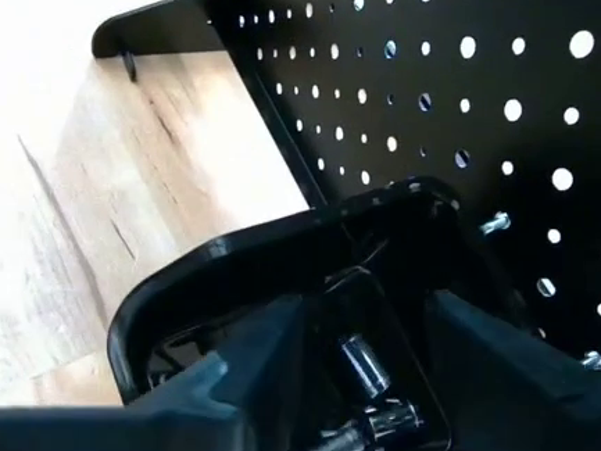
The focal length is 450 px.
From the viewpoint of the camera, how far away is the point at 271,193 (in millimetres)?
255

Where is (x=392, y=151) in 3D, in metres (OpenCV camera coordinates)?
(0.038, -0.030, 0.184)

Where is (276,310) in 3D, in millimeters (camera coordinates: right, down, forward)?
(-5, 18, 94)

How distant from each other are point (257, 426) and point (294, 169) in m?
0.185

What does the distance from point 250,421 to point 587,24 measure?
0.394 feet

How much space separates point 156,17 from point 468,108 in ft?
0.623

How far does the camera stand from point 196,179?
24.3 cm

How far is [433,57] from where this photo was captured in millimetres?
152

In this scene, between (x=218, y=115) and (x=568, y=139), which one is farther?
(x=218, y=115)

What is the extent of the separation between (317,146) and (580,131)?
0.132 metres

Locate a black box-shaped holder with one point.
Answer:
(292, 262)

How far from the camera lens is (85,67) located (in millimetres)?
251

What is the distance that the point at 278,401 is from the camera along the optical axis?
7.9cm

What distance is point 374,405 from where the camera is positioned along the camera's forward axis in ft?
0.522

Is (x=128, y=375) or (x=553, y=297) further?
(x=553, y=297)

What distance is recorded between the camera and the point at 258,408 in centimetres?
6.6

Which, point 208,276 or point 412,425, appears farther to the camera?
point 412,425

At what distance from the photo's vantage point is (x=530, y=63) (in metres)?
0.124
